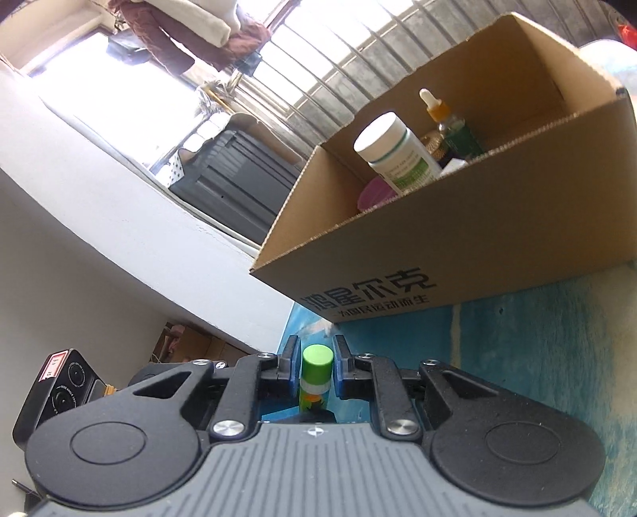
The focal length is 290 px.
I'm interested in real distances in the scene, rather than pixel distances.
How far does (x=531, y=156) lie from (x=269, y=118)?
206.2 cm

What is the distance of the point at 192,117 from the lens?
166.2 centimetres

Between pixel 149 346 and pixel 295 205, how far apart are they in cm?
128.6

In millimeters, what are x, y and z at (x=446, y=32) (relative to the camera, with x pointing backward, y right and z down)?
(-947, 614, -1122)

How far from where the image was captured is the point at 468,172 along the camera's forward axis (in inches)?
4.39

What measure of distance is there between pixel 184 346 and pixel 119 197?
602mm

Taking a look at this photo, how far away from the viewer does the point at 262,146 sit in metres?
1.224

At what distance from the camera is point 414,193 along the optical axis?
13.4 cm

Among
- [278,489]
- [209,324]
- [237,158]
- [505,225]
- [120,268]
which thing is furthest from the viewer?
[237,158]

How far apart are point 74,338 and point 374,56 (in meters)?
2.075

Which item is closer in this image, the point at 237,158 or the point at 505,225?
the point at 505,225

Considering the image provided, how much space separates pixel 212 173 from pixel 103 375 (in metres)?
1.097

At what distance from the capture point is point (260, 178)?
120.1 centimetres

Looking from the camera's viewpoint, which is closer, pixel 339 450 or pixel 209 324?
pixel 339 450

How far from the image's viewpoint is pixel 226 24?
800 mm

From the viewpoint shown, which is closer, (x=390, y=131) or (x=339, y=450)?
(x=339, y=450)

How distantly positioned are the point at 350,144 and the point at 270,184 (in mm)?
923

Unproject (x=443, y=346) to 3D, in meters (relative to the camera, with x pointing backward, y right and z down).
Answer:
(-0.199, 0.094, 0.059)

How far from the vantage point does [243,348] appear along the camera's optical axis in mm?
1092

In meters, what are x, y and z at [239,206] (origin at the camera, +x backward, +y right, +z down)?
(-1.128, -0.310, -0.247)

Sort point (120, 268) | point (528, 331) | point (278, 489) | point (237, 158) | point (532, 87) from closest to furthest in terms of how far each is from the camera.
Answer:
point (278, 489) < point (528, 331) < point (532, 87) < point (120, 268) < point (237, 158)

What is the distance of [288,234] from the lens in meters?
0.313

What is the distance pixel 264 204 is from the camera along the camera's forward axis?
3.932ft
